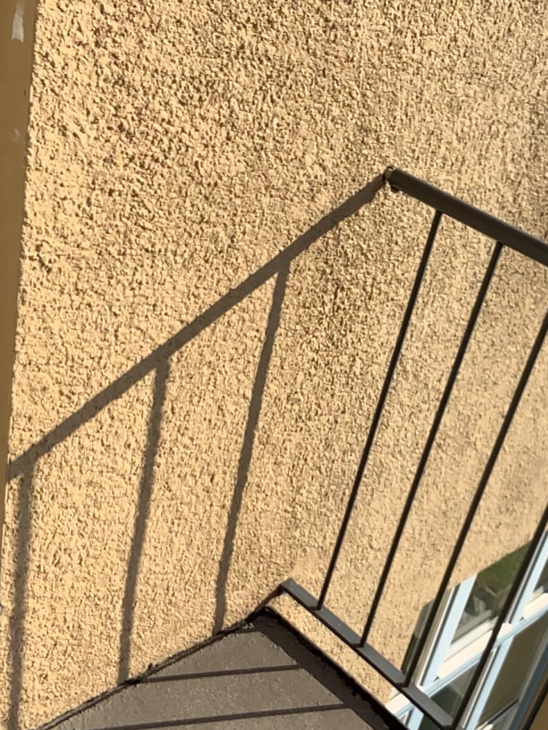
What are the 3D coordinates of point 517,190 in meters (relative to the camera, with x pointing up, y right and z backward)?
(0.37, 0.52, -2.03)

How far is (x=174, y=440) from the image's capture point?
1650mm

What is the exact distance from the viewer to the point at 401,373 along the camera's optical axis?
2053 mm

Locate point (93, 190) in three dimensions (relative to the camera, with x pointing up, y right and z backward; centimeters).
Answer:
(23, -24, -129)

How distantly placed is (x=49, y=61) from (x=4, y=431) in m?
0.54

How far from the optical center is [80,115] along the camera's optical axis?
122cm

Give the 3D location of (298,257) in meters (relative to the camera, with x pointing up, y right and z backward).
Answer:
(0.18, 0.04, -1.63)

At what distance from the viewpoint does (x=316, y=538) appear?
2.15m

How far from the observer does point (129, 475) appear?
1619 millimetres

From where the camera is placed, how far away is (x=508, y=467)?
112 inches

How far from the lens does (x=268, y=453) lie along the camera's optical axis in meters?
1.85

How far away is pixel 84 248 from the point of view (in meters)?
1.32

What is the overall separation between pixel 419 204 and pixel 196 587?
0.87 metres

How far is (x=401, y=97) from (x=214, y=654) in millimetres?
1170

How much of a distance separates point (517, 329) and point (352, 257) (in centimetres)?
73

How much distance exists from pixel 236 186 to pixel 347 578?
1.21m

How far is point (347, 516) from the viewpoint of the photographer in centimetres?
219

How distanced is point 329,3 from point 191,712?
1.31 metres
